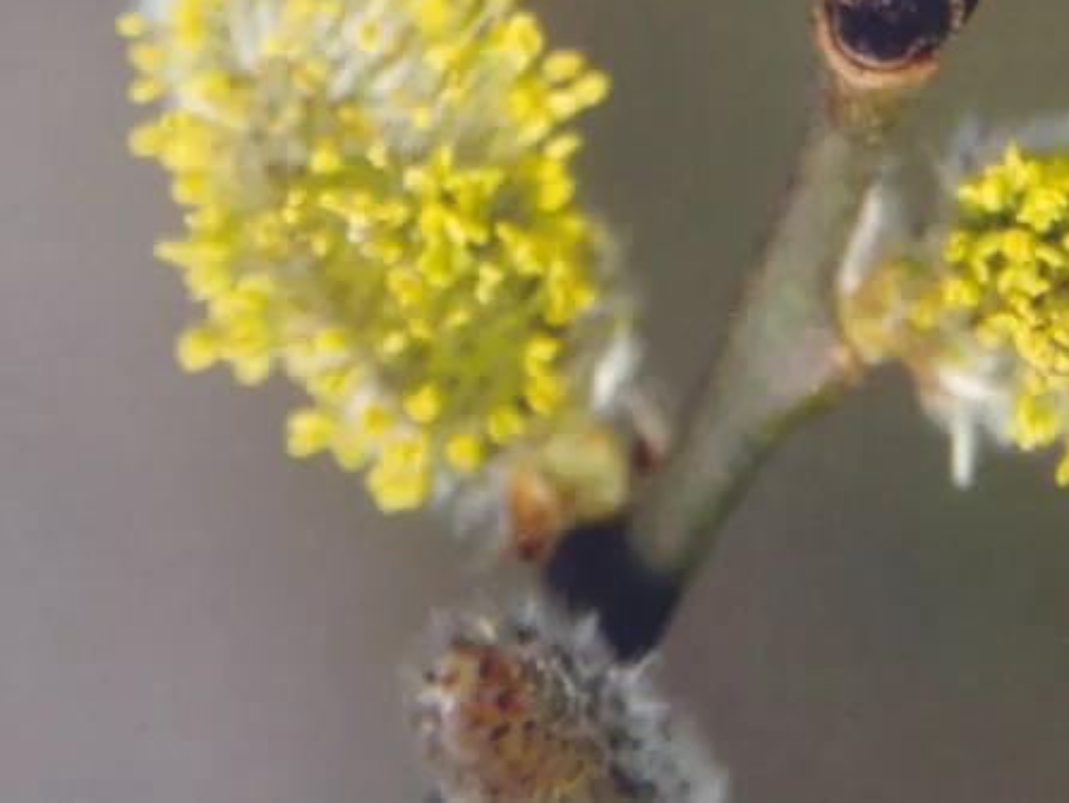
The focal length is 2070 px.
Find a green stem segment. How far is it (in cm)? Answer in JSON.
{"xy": [744, 384], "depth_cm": 7.9}
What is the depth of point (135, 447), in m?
0.102
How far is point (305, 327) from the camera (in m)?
0.071
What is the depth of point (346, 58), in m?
0.072
